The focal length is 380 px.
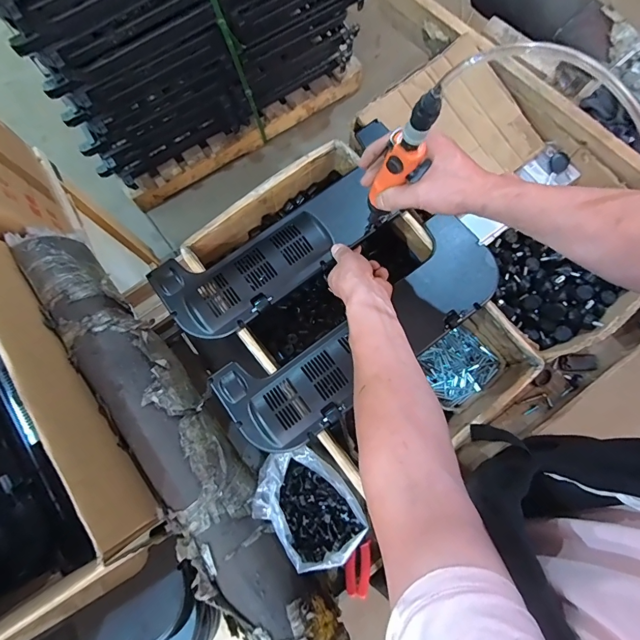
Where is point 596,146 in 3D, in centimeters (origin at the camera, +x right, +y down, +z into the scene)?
(49.1, -30.9, 67.9)

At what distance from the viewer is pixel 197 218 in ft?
5.40

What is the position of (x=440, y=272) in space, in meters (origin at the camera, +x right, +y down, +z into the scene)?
(0.191, -0.076, 0.608)

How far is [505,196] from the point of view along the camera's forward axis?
40.7cm

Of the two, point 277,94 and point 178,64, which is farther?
point 277,94

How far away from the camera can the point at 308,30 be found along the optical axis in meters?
1.39

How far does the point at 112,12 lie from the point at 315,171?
760 millimetres

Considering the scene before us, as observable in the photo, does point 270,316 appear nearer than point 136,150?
Yes

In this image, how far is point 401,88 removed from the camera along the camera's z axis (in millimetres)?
724

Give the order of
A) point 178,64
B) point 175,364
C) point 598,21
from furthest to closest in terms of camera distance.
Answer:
point 178,64 > point 598,21 > point 175,364

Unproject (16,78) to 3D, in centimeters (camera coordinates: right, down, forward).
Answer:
(-143.9, -114.5, 180.9)

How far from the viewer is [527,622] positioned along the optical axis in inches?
9.12

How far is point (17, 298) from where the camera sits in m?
0.58

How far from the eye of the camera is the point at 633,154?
0.65 m

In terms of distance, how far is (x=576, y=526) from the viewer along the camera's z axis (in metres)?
0.30

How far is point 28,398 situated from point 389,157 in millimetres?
538

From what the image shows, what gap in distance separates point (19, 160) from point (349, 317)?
2.549ft

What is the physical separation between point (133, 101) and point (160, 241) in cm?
51.8

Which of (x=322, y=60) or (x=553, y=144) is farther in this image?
(x=322, y=60)

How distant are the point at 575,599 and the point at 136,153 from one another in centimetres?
167.0

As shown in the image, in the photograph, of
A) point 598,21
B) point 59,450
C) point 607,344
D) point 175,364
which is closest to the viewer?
point 59,450

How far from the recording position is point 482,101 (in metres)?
0.72

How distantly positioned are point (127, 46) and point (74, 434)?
1.06 m
